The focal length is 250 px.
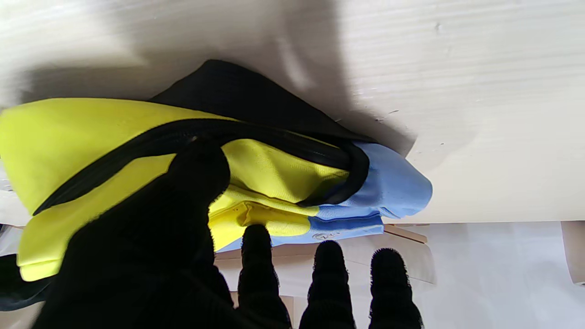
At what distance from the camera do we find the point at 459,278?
58.3cm

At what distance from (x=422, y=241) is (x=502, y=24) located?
0.638m

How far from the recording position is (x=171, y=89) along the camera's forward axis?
0.441 feet

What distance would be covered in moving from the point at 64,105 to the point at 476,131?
0.842ft

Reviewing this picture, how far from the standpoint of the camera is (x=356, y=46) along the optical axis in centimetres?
11.2

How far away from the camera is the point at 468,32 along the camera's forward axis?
102 mm

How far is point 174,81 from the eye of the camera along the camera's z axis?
137 mm

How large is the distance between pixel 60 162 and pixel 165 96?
6.5 centimetres

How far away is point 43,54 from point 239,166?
0.364 ft

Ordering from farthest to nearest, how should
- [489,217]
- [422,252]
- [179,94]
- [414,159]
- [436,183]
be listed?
[422,252] → [489,217] → [436,183] → [414,159] → [179,94]

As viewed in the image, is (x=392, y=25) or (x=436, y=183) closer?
(x=392, y=25)

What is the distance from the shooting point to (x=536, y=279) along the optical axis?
54.4 cm

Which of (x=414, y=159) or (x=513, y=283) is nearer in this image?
(x=414, y=159)

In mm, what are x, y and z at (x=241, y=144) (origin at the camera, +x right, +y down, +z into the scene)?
(-19, -13, 122)

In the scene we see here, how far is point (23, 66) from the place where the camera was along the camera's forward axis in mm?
129

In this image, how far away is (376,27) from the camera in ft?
0.334

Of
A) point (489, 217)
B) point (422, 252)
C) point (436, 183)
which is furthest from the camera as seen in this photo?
point (422, 252)

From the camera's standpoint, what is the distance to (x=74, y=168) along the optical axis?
131mm

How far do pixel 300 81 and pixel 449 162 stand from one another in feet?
0.608

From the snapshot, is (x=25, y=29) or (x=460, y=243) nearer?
(x=25, y=29)

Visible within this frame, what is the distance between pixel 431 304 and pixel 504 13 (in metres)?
0.662

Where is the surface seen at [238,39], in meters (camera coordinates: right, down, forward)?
(-0.018, -0.058, 0.110)

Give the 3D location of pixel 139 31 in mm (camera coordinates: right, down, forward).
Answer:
(-61, -60, 108)
